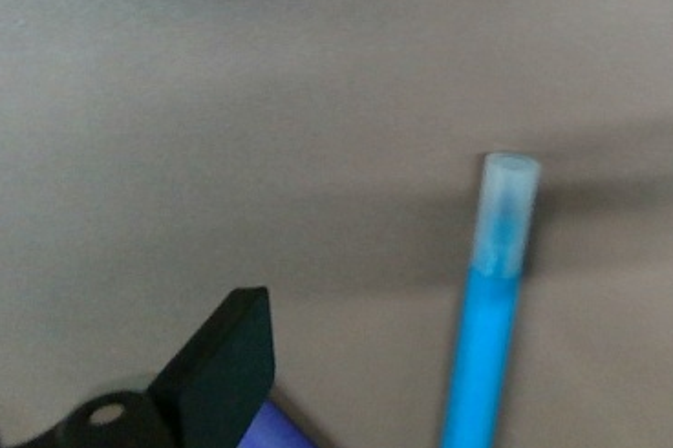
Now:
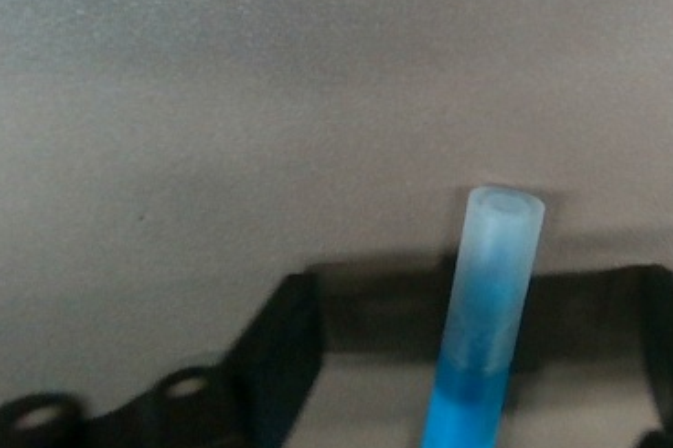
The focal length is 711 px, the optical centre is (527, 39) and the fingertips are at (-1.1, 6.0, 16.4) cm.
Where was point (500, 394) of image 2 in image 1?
[516, 288]
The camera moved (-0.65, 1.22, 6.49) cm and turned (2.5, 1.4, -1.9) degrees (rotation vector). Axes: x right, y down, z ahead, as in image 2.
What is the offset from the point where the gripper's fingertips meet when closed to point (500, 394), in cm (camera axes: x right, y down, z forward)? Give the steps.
Same point in image 1: (516, 288)
Lens distortion: small
Without the rotation = (516, 288) rotated by (-2.5, -1.4, 1.9) degrees = (489, 323)
Disparity in y = 323 - 394 = -71 px
Pixels from centre = 323 - 39 = 284 px
Depth = (focal length · move down - pixels from centre · move ahead) / disparity = (711 · 1.22 - 284 · 6.49) / (-71) = (867.42 - 1843.16) / (-71) = -975.74 / (-71) = 13.7 cm
Right of the camera = (x - centre x) · depth / focal length = (500 - 527) · 13.7 / 711 = -0.5 cm
Down from the camera = (y - centre y) · depth / focal length = (394 - 39) · 13.7 / 711 = 6.8 cm
From the fingertips = (right, down, depth) - fingertips = (-0.5, 6.8, 13.7) - (-1.1, 6.0, 16.4) = (0.6, 0.8, -2.7) cm
Between the fingers? maybe
